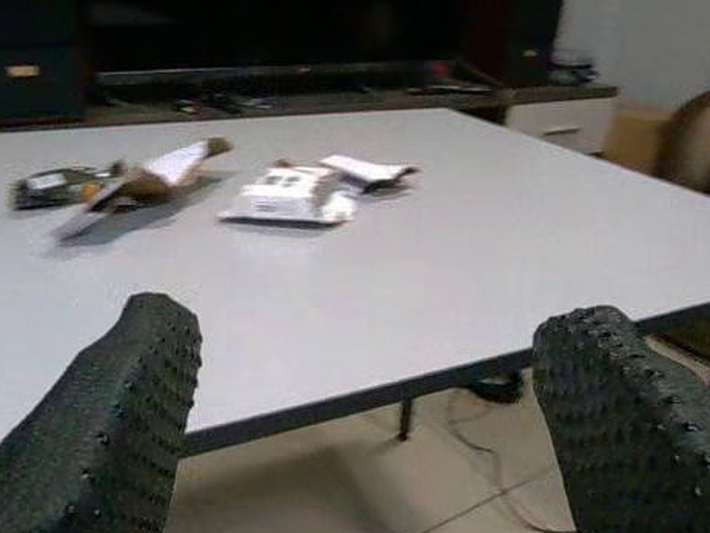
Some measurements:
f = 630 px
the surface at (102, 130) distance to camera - 86.3 centimetres
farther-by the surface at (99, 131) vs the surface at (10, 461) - 79.3 centimetres
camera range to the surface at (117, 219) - 54.4 centimetres
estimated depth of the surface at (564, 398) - 9.5 centimetres
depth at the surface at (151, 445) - 7.6 centimetres
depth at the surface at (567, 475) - 9.3 centimetres
